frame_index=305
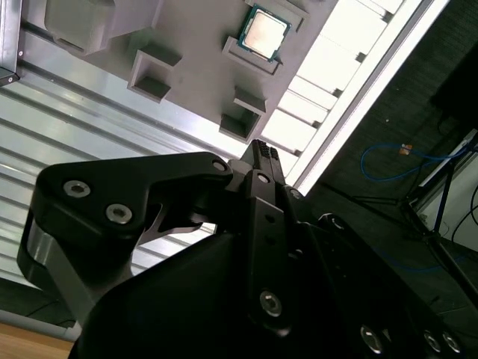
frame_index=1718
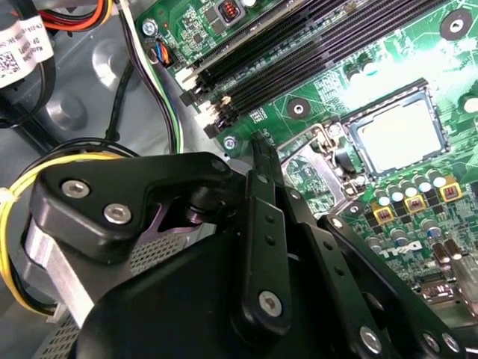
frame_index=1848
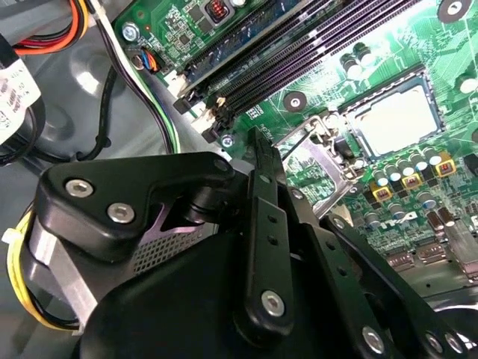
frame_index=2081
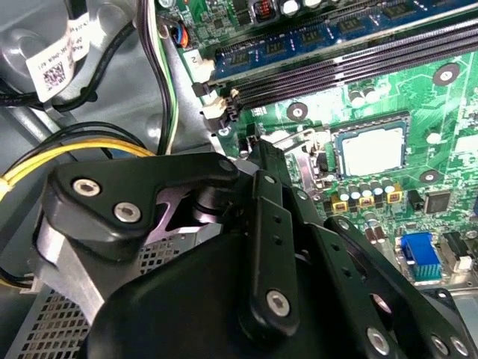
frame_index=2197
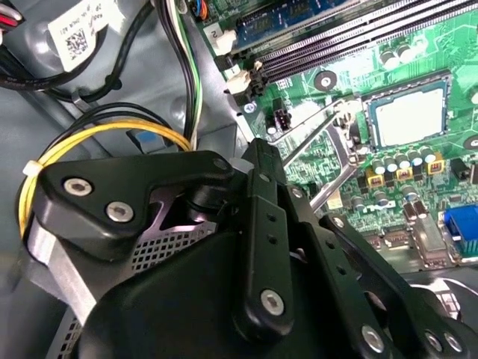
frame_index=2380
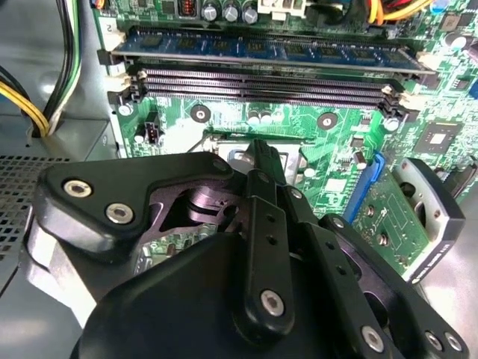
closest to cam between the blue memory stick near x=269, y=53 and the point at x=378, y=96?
the blue memory stick near x=269, y=53
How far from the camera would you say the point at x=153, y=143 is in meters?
0.170 metres
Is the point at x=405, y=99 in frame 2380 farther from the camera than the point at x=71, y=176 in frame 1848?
yes
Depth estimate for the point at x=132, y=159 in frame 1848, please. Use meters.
0.094 metres
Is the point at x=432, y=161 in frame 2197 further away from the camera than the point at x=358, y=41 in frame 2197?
yes
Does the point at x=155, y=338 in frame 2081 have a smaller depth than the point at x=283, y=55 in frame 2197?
yes
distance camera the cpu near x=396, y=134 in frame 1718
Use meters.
0.149 metres
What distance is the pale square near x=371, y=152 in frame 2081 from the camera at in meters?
0.176 metres
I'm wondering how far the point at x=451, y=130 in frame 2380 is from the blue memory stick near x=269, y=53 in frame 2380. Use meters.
0.127 metres
